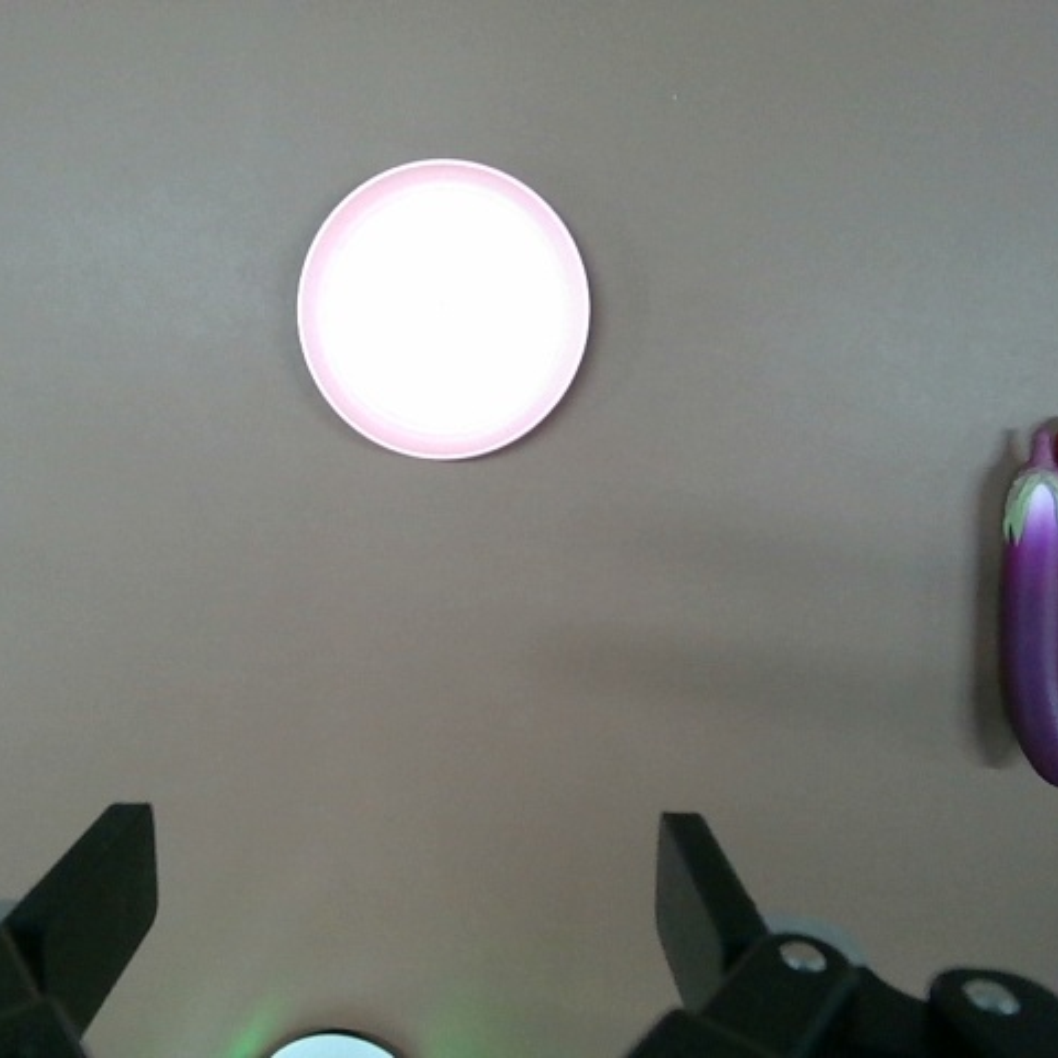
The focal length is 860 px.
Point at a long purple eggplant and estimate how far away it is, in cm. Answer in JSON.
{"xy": [1039, 497], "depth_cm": 57.4}
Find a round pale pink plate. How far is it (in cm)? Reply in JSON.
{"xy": [441, 292], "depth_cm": 59.6}
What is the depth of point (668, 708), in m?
0.642
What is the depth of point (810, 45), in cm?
56.2
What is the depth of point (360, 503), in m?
0.627
